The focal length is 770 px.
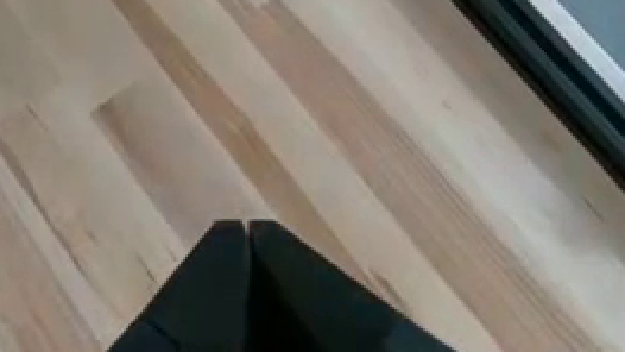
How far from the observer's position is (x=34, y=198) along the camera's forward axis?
0.358 m

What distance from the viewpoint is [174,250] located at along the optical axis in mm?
363

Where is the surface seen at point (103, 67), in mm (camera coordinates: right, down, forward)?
(-106, -55, 377)

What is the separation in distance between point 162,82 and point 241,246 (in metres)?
0.298

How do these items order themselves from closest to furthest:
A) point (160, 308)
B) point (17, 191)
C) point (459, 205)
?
point (160, 308) < point (17, 191) < point (459, 205)

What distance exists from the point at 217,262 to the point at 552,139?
1.115 feet

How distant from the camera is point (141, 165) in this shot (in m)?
0.369

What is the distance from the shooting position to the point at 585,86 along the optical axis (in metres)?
0.400

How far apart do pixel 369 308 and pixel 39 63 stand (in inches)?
13.14

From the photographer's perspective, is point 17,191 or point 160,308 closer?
point 160,308

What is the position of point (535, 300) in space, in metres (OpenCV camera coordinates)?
(0.101, 0.057, 0.384)

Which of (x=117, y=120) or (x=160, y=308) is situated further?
(x=117, y=120)

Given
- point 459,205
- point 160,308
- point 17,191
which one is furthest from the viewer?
point 459,205

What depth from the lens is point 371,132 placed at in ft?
1.283

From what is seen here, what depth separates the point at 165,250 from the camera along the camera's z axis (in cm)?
36.2

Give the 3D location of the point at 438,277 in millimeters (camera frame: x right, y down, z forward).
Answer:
(57, 46, 380)

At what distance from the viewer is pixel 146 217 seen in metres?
0.364

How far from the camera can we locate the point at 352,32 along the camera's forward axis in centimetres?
40.2

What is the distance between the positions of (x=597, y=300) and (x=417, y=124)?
0.115 meters

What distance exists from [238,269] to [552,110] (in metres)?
0.346

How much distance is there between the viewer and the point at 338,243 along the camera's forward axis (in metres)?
0.376

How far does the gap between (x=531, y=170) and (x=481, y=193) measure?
28 mm
